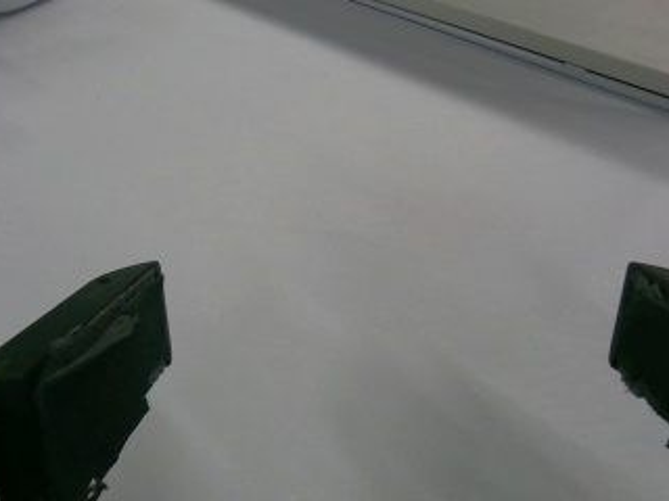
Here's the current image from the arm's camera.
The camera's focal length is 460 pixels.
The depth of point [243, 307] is 6 in.
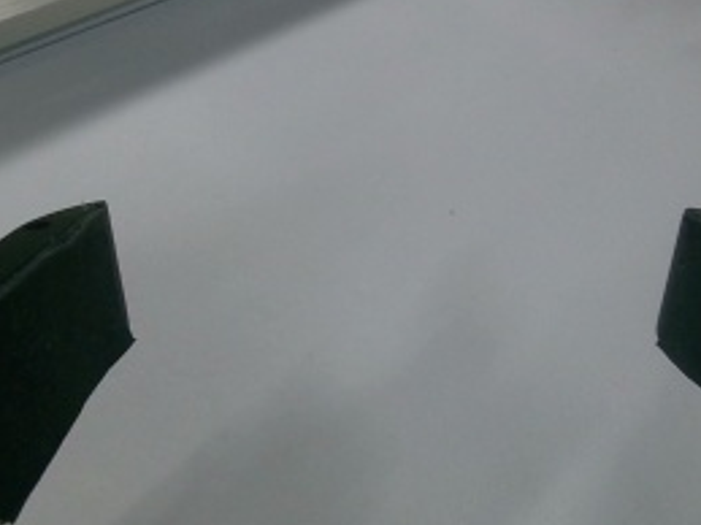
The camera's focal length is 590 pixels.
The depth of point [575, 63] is 9 in.
